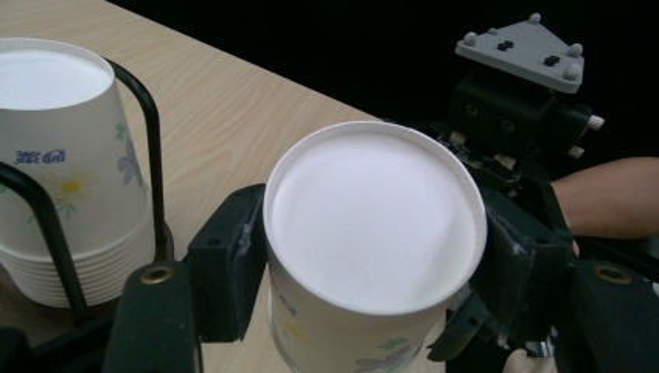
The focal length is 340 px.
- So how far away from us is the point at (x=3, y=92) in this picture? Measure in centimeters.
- 12.1 centimeters.
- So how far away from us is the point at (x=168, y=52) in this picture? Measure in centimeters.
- 43.9 centimeters.
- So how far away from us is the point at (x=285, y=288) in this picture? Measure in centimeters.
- 7.7 centimeters.
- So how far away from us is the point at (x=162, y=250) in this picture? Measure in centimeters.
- 23.4 centimeters.
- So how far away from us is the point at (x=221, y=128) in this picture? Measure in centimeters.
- 36.4 centimeters.
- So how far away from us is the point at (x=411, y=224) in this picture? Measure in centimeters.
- 8.1 centimeters.
